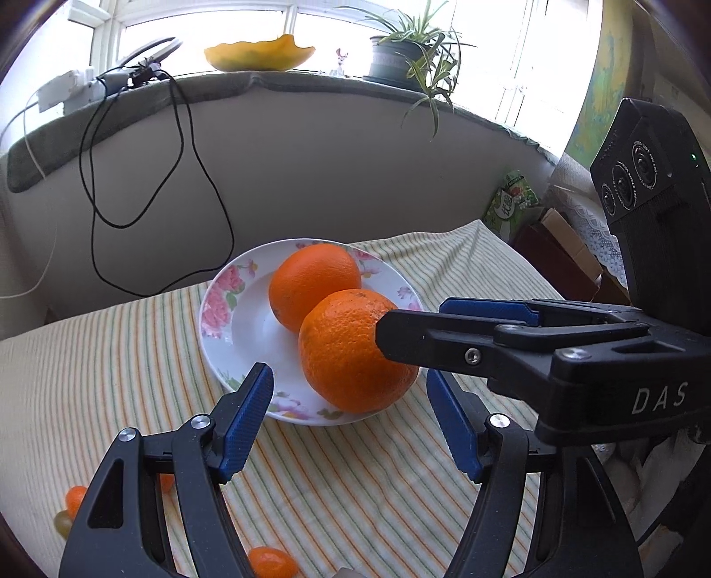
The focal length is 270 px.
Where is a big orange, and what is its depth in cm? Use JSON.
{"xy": [344, 364], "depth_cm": 12.9}
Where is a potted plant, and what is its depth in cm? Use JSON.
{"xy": [425, 67], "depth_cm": 30.0}
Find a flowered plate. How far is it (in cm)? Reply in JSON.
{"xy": [240, 334], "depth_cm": 19.8}
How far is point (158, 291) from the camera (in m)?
0.416
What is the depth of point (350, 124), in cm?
39.6
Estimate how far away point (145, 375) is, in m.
0.164
